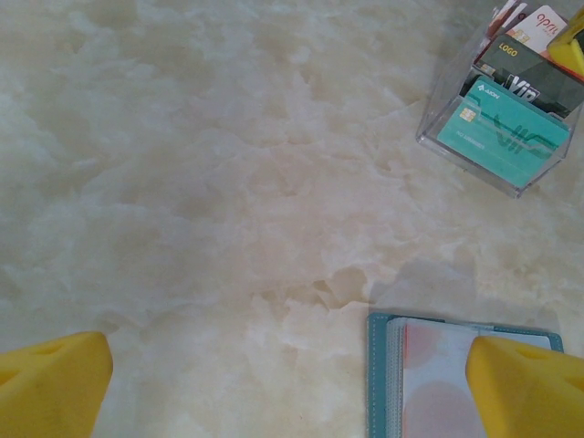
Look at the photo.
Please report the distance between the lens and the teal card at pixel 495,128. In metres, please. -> 0.280 metres.
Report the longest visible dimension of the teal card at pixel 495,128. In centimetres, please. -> 8.0 centimetres.
